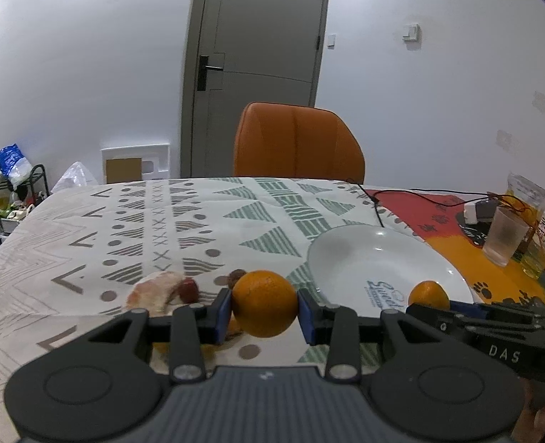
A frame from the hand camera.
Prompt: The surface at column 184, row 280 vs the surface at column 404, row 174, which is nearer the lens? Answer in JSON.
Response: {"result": "surface at column 184, row 280"}

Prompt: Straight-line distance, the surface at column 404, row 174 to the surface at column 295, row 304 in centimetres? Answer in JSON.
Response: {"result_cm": 113.0}

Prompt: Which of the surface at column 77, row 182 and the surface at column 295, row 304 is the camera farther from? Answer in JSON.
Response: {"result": "surface at column 77, row 182"}

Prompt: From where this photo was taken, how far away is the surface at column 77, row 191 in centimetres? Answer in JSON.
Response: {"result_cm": 42.9}

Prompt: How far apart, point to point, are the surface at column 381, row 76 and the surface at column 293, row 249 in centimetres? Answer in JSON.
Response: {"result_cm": 118.8}

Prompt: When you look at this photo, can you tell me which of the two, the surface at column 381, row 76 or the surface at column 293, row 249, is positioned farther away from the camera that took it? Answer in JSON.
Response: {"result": "surface at column 381, row 76"}

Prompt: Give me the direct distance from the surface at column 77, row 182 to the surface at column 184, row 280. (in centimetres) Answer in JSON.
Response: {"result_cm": 149.4}

